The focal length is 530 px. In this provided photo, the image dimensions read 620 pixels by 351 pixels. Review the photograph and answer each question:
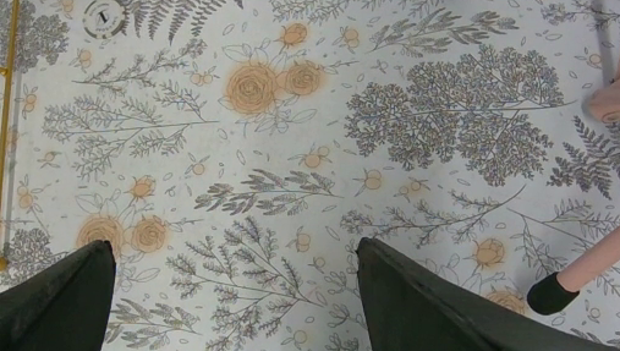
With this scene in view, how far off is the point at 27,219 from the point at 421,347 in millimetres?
401

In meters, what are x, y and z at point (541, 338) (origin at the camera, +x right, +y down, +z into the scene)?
(0.034, 0.024, 0.083)

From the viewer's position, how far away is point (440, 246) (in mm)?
387

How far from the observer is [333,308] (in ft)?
1.252

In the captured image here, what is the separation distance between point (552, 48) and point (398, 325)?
36.2 cm

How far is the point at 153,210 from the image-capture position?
15.99 inches

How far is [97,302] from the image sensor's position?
12.4 cm

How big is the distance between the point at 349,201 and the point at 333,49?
4.83 inches

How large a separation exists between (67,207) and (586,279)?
365 millimetres

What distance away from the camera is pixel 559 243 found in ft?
1.257

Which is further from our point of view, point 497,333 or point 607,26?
point 607,26

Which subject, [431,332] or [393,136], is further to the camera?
[393,136]

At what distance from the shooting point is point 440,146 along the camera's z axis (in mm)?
404

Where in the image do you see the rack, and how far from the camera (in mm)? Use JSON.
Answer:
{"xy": [7, 67], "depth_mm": 427}

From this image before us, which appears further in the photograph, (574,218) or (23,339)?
(574,218)

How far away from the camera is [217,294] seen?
38.8 cm

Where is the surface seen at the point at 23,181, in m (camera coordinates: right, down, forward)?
(-0.242, 0.005, 0.419)

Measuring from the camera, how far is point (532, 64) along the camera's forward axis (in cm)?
41.3
